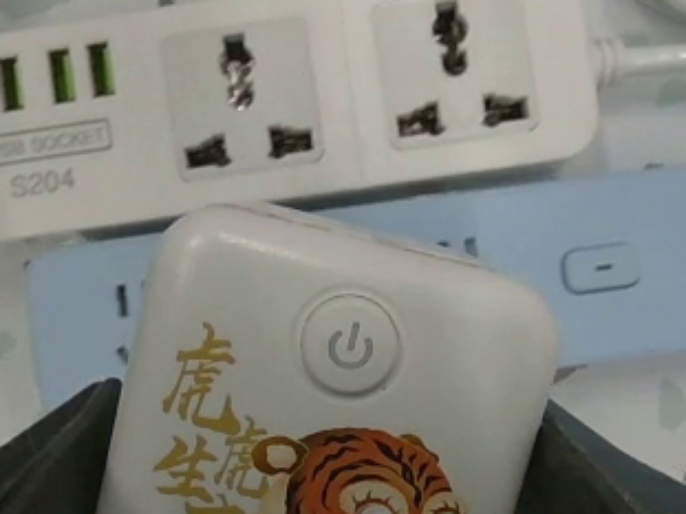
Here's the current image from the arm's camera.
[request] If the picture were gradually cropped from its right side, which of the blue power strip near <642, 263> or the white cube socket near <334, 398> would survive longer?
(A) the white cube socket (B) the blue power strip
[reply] (A) the white cube socket
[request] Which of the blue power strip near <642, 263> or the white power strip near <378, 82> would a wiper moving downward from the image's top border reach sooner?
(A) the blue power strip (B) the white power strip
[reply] (B) the white power strip
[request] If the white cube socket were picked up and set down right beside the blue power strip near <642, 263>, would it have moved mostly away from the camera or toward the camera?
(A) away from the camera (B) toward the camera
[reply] (A) away from the camera
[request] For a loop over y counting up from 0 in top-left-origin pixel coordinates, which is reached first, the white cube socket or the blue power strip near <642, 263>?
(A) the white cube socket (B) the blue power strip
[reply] (B) the blue power strip
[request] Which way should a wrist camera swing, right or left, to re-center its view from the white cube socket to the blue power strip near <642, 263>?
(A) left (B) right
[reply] (B) right
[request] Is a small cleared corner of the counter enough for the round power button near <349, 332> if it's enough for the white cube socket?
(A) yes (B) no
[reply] (A) yes
